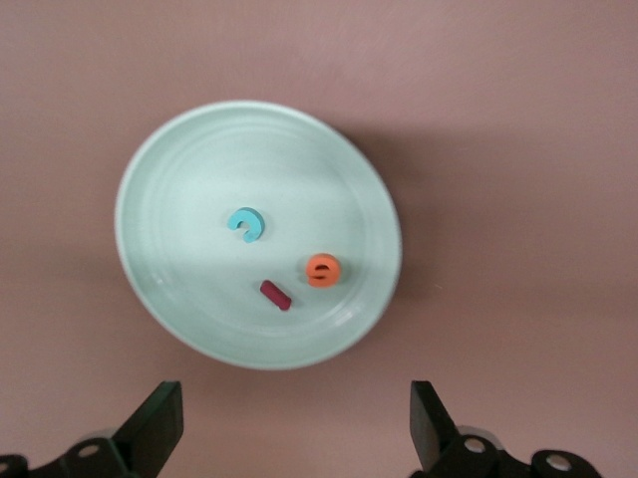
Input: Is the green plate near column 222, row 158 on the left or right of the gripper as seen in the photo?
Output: Left
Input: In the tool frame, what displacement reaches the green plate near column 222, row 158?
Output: Left 0.057 m, up 0.111 m, forward 0.108 m
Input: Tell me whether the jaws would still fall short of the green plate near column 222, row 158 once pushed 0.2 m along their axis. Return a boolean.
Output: False
